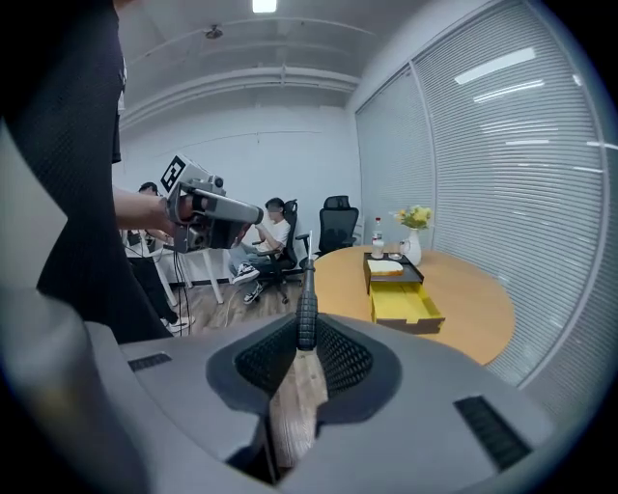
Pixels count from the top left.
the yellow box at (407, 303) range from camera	0.42 metres
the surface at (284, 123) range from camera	1.69 metres
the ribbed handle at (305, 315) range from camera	0.11 metres
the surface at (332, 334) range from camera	0.08 metres
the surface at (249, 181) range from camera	1.80 metres
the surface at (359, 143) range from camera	1.73 metres
